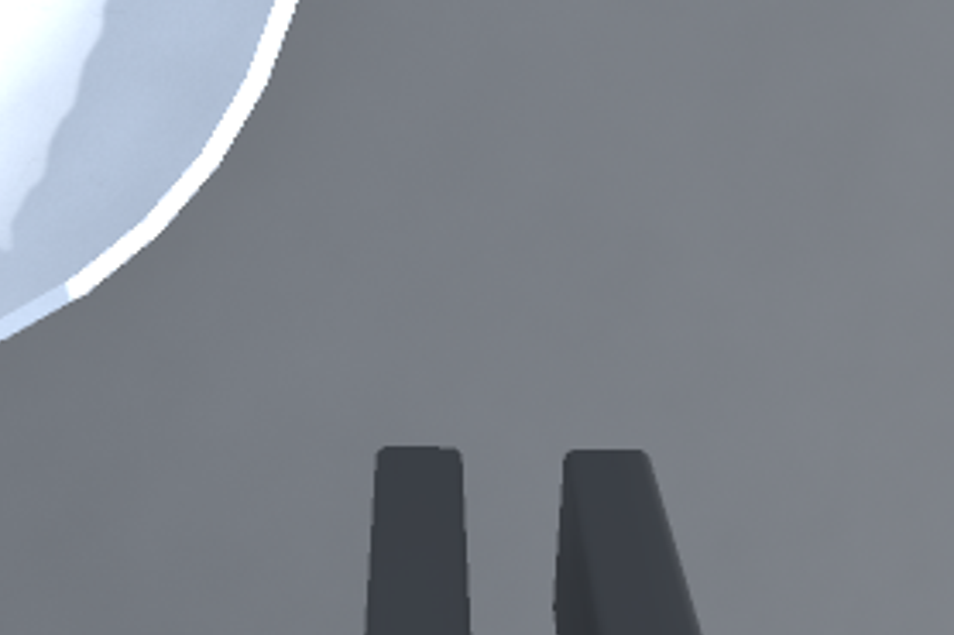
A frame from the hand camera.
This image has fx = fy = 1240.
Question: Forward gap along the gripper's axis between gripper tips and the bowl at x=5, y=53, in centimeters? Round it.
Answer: 10

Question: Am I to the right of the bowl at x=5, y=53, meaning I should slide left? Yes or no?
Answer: Yes

